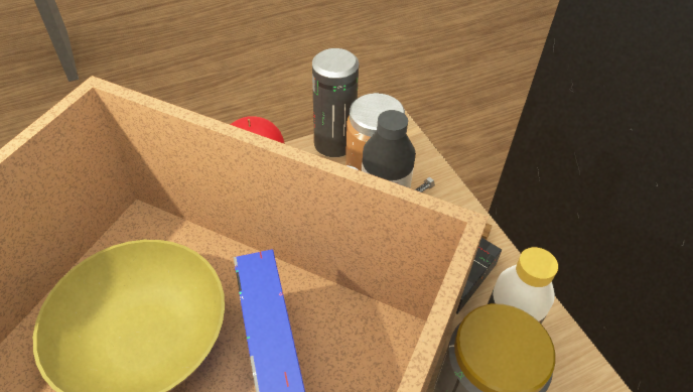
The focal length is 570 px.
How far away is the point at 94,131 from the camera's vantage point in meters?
0.564

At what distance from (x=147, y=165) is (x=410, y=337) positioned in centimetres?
32.6

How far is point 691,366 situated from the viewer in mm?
787

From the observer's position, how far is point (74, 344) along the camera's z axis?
0.532 m

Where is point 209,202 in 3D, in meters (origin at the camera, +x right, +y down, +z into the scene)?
(-0.145, 0.006, 0.598)

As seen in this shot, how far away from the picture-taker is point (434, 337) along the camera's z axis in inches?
15.00

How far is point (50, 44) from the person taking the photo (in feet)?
7.438

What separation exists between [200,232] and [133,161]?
10.6cm

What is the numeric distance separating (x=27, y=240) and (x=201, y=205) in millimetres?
168

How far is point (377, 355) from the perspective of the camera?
0.549m

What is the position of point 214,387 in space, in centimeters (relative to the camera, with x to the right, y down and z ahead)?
(-12.2, 17.6, 52.4)

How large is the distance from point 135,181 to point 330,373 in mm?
307

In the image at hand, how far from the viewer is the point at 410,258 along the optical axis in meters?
0.511

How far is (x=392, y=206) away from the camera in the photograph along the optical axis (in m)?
0.471

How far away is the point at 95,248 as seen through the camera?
2.037 feet

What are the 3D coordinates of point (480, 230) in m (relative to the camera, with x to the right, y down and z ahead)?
(0.103, 0.026, 0.440)
